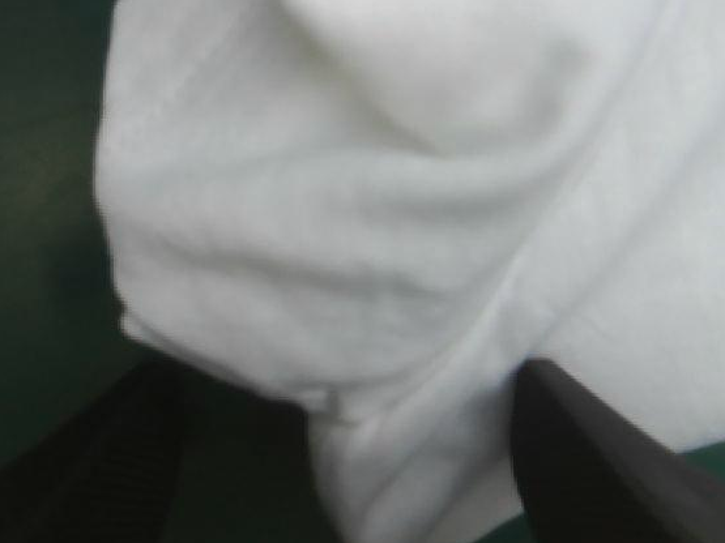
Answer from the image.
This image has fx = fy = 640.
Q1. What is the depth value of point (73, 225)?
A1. Close to 9.7 cm.

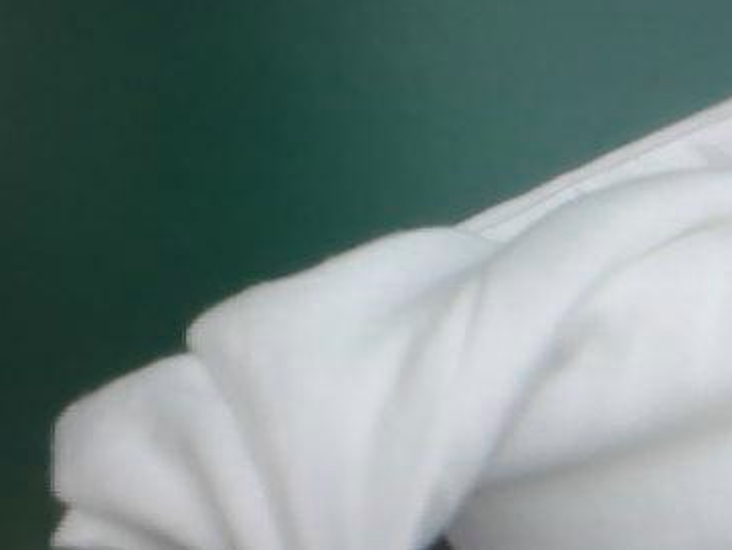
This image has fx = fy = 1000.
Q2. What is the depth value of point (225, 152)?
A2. Close to 19.4 cm.

